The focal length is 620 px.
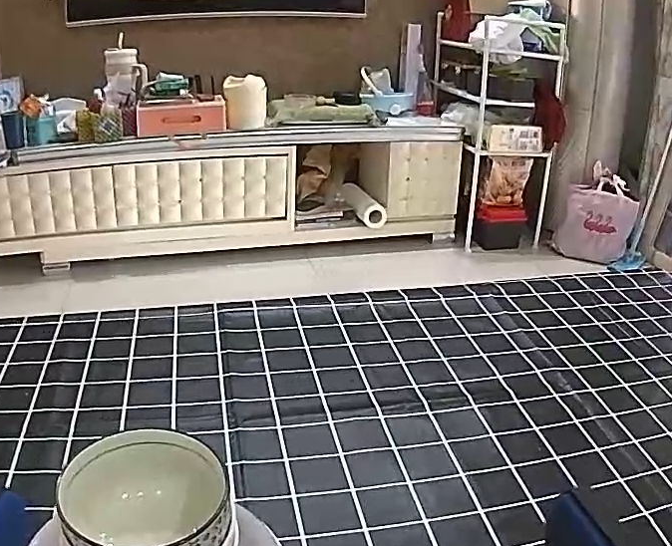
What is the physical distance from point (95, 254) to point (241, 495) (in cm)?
147.9

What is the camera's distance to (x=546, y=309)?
79.9 centimetres

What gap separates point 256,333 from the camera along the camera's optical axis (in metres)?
0.706

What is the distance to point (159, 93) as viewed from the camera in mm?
1680

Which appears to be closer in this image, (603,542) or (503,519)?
(603,542)

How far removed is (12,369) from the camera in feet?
1.966

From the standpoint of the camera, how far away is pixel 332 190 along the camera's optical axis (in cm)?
211.4

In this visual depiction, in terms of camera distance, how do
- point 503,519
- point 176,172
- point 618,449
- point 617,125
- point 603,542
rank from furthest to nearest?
1. point 617,125
2. point 176,172
3. point 618,449
4. point 503,519
5. point 603,542

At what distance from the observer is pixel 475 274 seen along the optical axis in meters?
1.915

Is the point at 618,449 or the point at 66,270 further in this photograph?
the point at 66,270

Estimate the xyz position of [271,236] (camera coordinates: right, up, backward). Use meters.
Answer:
(-0.201, 0.115, -1.918)

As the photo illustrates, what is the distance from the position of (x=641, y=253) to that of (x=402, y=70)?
1118mm

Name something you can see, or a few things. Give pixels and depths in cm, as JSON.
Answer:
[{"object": "stacked bowls", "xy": [144, 516], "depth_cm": 30.3}, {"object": "TV cabinet", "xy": [193, 208], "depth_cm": 181.5}, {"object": "table", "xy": [422, 436], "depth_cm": 54.9}]

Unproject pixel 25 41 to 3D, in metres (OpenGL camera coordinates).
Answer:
(-1.015, 0.793, -1.747)

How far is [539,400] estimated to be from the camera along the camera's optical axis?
607 millimetres

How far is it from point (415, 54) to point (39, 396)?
1.897 meters

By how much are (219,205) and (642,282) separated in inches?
50.56

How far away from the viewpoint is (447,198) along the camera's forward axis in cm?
206.1
